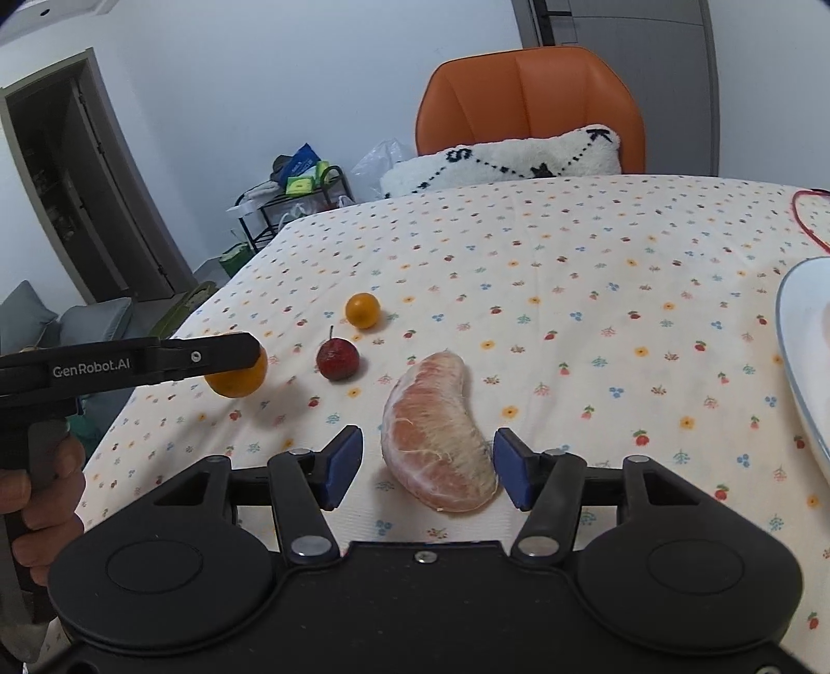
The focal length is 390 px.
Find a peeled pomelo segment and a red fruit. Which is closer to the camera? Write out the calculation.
Peeled pomelo segment: at (433, 448), depth ≈ 13.4 cm
Red fruit: at (338, 359), depth ≈ 22.0 cm
Compare the depths: 13.4 < 22.0
Closer: peeled pomelo segment
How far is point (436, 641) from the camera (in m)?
0.04
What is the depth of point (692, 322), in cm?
18.8
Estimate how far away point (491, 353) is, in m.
0.21
